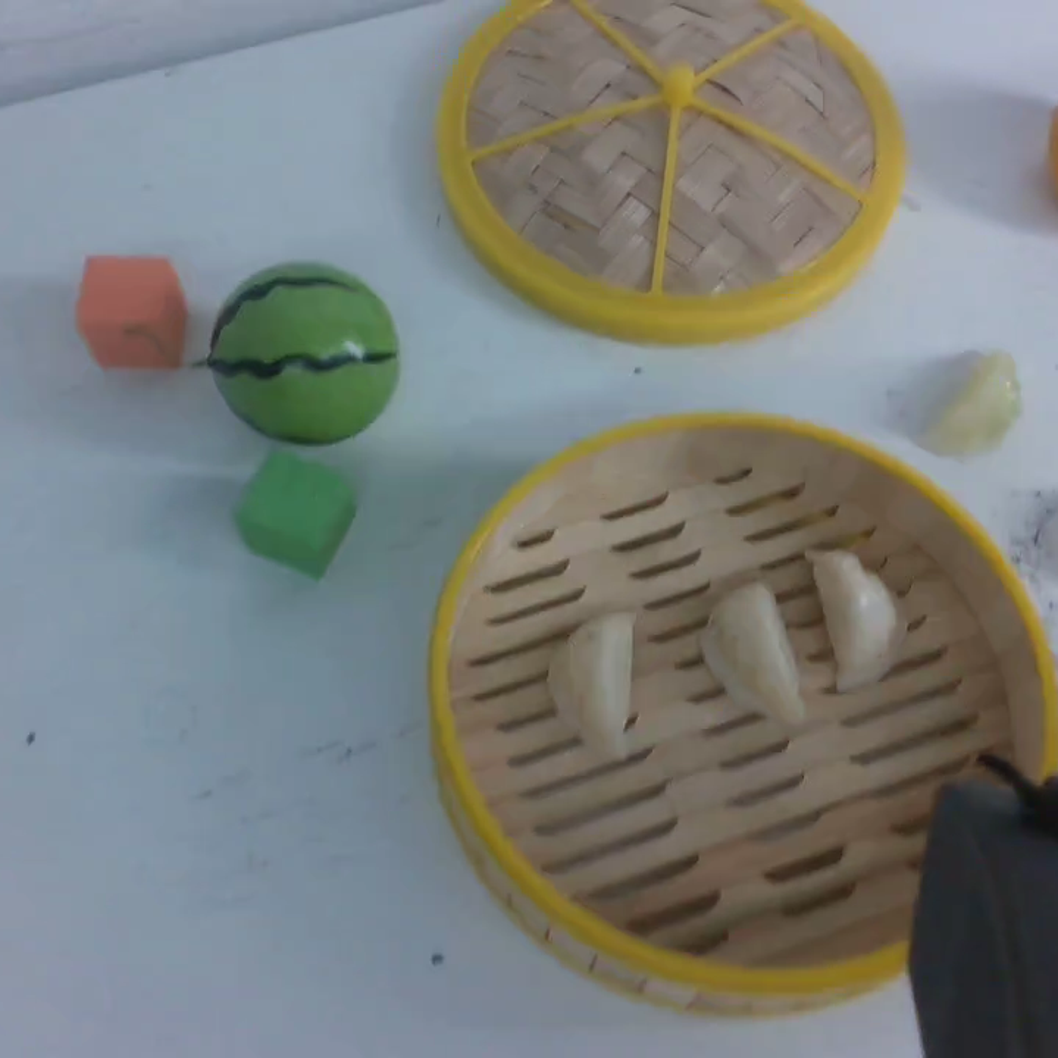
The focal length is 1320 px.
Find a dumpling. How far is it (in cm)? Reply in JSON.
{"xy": [588, 670], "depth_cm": 48.5}
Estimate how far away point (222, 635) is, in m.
0.544
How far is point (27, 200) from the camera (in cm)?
64.4
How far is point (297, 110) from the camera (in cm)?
67.1
